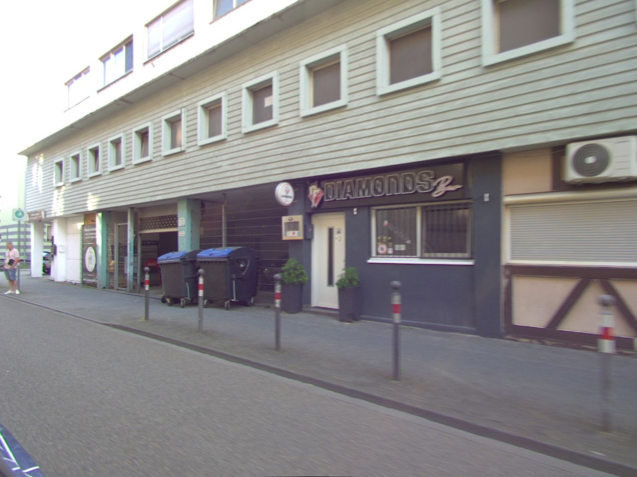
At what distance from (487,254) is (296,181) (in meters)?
4.39

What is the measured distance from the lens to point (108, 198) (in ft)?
47.0

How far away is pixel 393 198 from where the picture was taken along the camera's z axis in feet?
24.4

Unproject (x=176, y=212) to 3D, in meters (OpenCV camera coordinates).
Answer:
(-4.57, -0.82, 12.77)

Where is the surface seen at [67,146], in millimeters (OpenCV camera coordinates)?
(-10955, -3915, 17191)

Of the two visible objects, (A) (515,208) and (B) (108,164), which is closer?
(A) (515,208)

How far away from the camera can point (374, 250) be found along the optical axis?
25.7ft

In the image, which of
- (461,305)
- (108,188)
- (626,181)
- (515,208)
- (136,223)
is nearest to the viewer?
(626,181)

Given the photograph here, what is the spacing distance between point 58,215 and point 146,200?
25.8 ft

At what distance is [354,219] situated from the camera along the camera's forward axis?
316 inches

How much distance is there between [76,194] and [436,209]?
15246mm

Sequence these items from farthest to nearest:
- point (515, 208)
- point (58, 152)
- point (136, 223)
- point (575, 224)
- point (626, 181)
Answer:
point (58, 152) > point (136, 223) > point (515, 208) > point (575, 224) > point (626, 181)

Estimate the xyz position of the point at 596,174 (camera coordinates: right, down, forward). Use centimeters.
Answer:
(371, -83, 534)

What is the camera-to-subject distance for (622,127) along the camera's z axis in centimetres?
514

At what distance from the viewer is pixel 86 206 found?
15544mm

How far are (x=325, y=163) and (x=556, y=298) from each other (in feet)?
15.3

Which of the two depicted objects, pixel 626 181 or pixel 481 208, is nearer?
pixel 626 181

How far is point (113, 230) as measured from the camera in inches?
600

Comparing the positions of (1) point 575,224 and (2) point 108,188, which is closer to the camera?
(1) point 575,224

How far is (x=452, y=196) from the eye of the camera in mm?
6745

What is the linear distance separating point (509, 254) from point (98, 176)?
14572 mm

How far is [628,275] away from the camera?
17.4 feet

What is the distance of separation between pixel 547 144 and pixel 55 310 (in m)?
11.2
